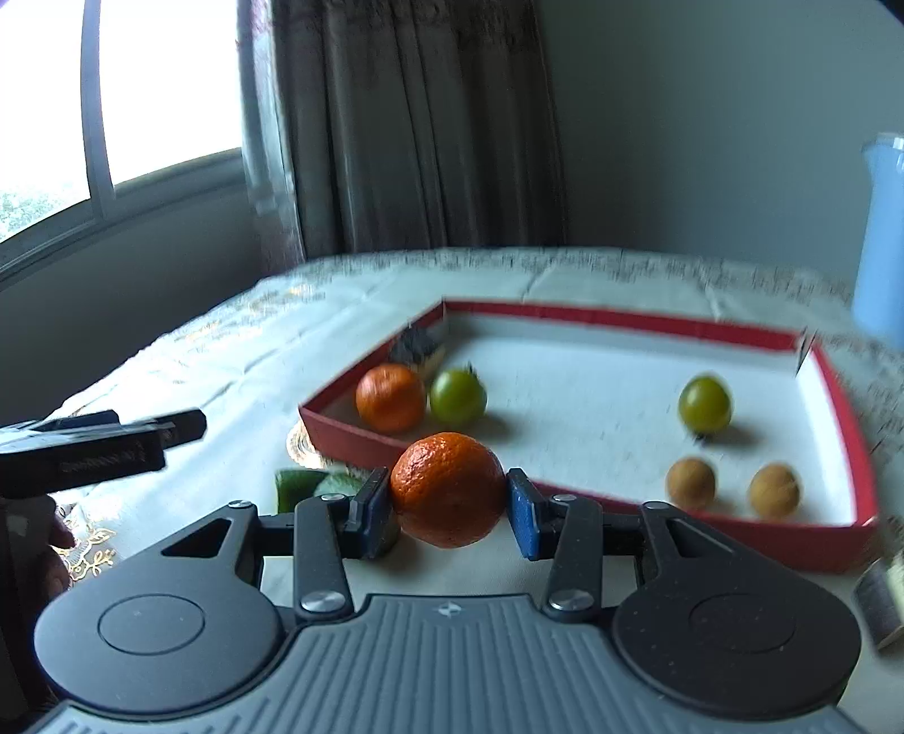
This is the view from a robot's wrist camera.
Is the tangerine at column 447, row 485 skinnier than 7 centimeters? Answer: Yep
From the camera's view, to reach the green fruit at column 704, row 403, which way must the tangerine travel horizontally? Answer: Right
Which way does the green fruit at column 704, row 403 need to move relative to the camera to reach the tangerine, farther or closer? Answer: Closer
